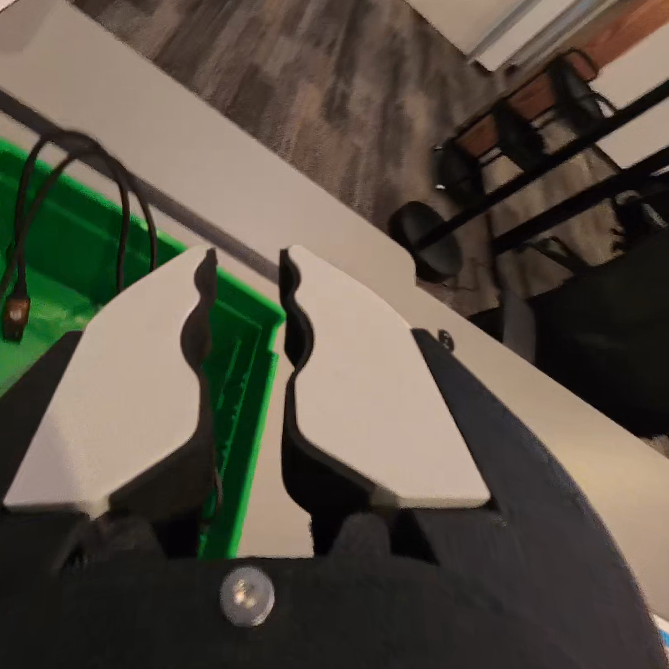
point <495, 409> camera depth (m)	0.086
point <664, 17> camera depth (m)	2.211
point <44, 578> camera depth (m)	0.053
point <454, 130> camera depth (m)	2.860
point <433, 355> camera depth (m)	0.095
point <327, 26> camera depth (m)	2.359
